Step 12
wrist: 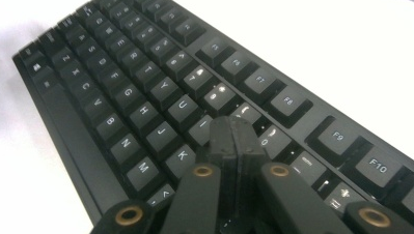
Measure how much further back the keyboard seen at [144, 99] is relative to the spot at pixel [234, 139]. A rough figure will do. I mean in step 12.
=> 0.05 m
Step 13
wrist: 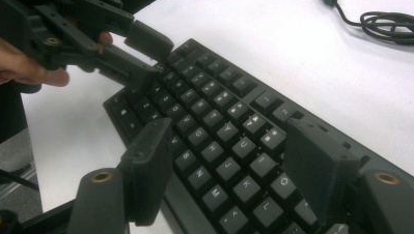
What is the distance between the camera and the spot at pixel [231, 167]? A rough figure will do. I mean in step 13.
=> 0.15 m
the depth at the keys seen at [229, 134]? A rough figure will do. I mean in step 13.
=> 0.17 m
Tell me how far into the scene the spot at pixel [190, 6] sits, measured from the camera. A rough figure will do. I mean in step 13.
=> 0.35 m
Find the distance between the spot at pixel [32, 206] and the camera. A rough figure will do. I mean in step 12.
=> 0.14 m
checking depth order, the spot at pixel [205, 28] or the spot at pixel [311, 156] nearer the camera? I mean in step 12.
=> the spot at pixel [311, 156]
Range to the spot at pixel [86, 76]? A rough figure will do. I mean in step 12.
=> 0.15 m
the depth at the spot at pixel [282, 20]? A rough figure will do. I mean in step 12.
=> 0.17 m
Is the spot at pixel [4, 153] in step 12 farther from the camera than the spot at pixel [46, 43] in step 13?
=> yes
